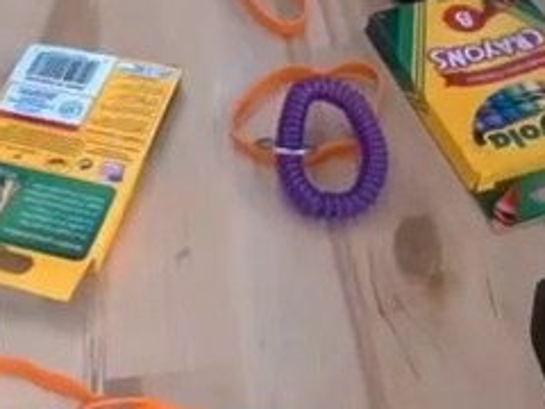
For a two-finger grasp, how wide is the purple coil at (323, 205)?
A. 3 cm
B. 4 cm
B. 4 cm
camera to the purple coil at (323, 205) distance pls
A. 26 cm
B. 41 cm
A. 26 cm
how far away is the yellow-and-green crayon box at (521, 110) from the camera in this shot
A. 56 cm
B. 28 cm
B. 28 cm
